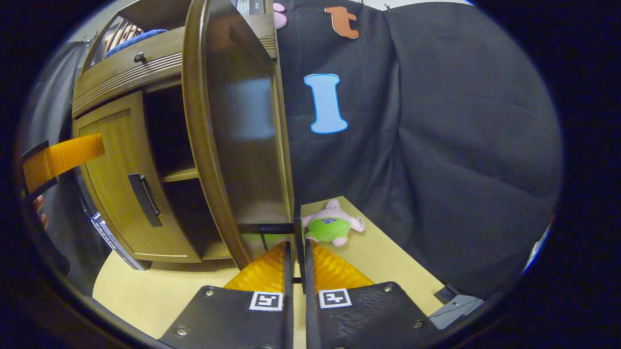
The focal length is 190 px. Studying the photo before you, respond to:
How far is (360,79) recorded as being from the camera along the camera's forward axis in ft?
2.46

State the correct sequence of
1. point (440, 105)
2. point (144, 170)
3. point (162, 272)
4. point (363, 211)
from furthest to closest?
point (363, 211) > point (440, 105) > point (162, 272) > point (144, 170)

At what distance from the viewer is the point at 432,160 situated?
768 mm

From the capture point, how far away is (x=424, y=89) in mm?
670

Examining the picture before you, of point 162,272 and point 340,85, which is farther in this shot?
point 340,85

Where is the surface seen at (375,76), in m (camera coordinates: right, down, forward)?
(0.348, -0.561, 0.761)

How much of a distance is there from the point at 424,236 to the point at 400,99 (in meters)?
0.91

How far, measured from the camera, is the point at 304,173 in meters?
0.88

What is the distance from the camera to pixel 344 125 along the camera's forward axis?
0.82 metres

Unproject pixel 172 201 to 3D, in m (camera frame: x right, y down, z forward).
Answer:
(-0.322, 0.078, 0.332)

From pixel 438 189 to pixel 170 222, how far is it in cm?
108.2

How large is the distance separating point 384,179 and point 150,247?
1.18 metres

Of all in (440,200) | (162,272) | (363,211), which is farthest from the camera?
(363,211)

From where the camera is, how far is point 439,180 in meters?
0.75

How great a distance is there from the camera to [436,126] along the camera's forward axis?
685 millimetres

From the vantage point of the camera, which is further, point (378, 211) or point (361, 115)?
point (378, 211)

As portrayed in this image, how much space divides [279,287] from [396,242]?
1.34m

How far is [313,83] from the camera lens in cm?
70.6

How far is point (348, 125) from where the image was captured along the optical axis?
830 mm

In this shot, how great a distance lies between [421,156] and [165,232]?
1106 mm

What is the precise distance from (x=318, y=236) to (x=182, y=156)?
1.643ft

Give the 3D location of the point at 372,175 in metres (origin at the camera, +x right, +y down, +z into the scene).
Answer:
(0.357, 0.006, 1.000)
